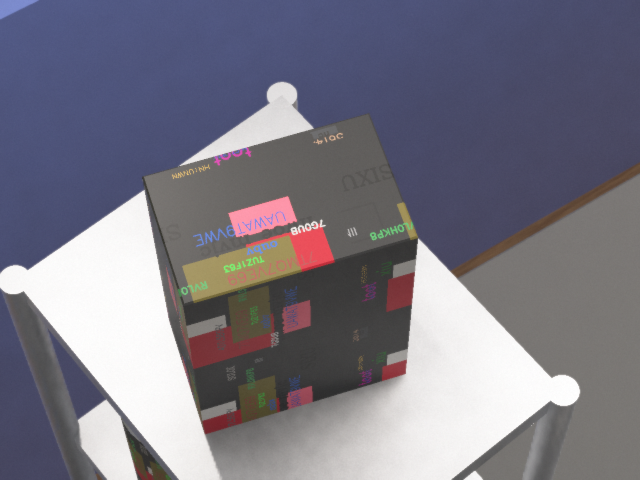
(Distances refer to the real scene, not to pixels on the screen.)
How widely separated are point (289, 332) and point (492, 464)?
55.8cm

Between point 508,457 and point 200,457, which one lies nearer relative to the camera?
point 200,457

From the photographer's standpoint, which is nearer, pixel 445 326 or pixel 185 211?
pixel 185 211

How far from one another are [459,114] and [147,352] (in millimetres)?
1040

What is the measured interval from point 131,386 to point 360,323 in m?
0.138

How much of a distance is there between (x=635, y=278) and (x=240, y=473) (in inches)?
23.96

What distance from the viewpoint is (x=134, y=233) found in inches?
37.51

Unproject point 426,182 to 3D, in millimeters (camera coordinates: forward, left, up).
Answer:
(2008, -118, 64)

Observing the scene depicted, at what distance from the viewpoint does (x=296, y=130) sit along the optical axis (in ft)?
3.219

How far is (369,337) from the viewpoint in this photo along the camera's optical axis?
2.820 feet

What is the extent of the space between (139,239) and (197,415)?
0.342 ft

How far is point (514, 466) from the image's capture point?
1350 millimetres

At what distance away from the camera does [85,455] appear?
44.37 inches

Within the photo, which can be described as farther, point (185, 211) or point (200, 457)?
point (200, 457)

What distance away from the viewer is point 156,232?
809mm

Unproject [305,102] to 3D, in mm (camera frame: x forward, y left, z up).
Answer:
(1707, 14, 129)

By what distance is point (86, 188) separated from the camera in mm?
1607

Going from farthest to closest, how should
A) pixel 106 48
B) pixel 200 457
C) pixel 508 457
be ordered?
pixel 106 48, pixel 508 457, pixel 200 457

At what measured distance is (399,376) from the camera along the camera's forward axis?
3.000 ft

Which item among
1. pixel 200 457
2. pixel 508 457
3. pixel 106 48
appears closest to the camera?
pixel 200 457

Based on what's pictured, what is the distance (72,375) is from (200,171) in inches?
44.40

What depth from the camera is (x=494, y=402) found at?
2.978 feet

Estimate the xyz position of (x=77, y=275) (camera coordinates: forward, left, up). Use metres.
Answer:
(0.942, 0.126, -0.018)
